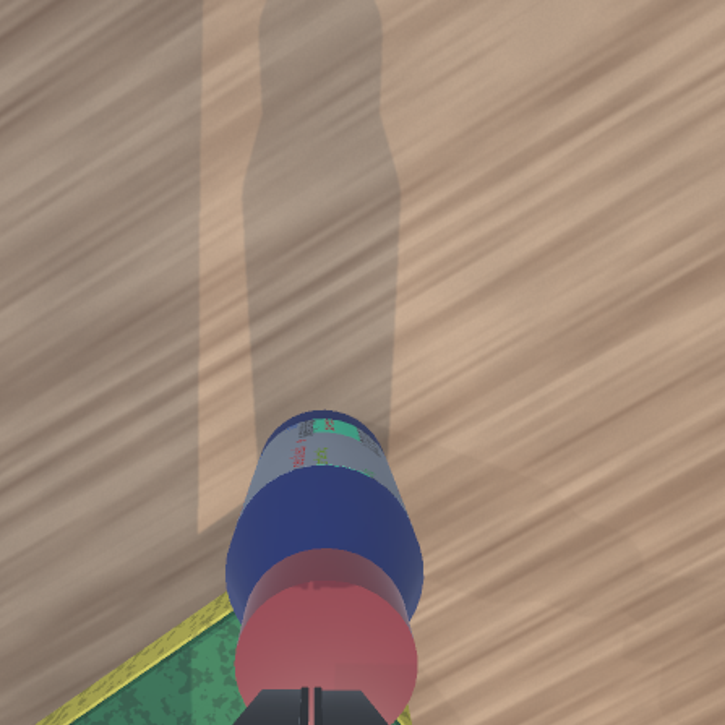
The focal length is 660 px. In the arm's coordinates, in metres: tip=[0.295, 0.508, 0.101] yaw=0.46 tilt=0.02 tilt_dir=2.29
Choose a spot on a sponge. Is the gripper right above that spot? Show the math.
Sponge: at (156, 711)
Going straight down, the gripper lands at: (312, 658)
Error right in the image: about -0.048 m
Error up in the image: about -0.069 m
Image right, in the arm's axes = (cos(yaw), sin(yaw)) = (cos(0.46), sin(0.46)) = (0.896, 0.444)
Image up, in the arm's axes = (-sin(yaw), cos(yaw)) = (-0.444, 0.896)
Move = error right * image right + error up * image up = -0.048 * (0.896, 0.444) + (-0.069) * (-0.444, 0.896) = (-0.012, -0.083) m
Goal = tip + move = (0.295, 0.508) + (-0.012, -0.083) = (0.283, 0.425) m
Length of the move = sqrt((-0.012)^2 + (-0.083)^2) = 0.084 m
Lined up (within 0.02 m)? 0.084 >= 0.02, so no
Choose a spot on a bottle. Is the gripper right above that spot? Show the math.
Bottle: at (325, 568)
Going straight down, the gripper lands at: (312, 658)
Error right in the image: about 0.002 m
Error up in the image: about 0.013 m
Image right, in the arm's axes = (cos(yaw), sin(yaw)) = (cos(0.46), sin(0.46)) = (0.896, 0.444)
Image up, in the arm's axes = (-sin(yaw), cos(yaw)) = (-0.444, 0.896)
Move = error right * image right + error up * image up = 0.002 * (0.896, 0.444) + 0.013 * (-0.444, 0.896) = (-0.004, 0.013) m
Goal = tip + move = (0.295, 0.508) + (-0.004, 0.013) = (0.291, 0.521) m
Length of the move = sqrt((-0.004)^2 + 0.013^2) = 0.014 m
Lined up (within 0.02 m)? 0.014 < 0.02, so yes
